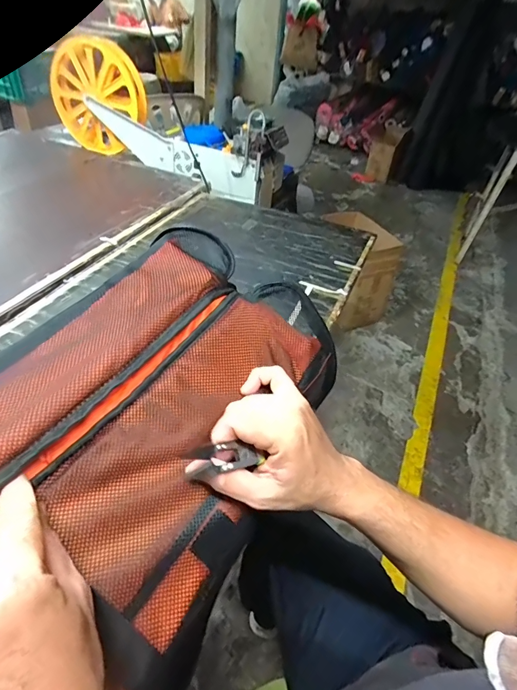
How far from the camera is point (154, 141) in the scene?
58.25 inches

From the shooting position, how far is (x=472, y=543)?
35.3cm

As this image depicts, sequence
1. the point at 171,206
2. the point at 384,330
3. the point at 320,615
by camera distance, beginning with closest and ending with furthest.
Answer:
the point at 320,615 < the point at 171,206 < the point at 384,330

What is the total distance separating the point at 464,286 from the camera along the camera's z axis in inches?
99.98

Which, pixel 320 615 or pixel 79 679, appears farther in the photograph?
pixel 320 615

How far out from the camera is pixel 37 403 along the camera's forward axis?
0.944ft

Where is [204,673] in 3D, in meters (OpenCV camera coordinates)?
(-0.137, 0.828, 0.986)

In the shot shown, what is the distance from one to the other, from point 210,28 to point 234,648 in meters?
2.793

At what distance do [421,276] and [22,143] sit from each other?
7.226 feet

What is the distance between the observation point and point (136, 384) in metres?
0.327

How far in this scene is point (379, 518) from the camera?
0.340 m

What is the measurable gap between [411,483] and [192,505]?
1.338 metres

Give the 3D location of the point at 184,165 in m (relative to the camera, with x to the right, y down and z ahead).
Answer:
(-0.282, -0.679, 1.483)

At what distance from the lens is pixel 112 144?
1605 millimetres

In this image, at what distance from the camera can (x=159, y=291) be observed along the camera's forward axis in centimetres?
38.5

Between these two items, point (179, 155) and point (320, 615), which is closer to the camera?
point (320, 615)

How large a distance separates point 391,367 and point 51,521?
1.787 m

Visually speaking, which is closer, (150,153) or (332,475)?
(332,475)

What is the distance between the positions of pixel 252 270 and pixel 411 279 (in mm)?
1724

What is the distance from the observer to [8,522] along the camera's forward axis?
224 mm

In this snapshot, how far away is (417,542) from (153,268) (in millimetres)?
363

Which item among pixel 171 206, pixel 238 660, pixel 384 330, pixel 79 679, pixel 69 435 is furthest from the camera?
pixel 384 330

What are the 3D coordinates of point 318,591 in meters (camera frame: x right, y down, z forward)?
(0.092, 0.374, 0.593)
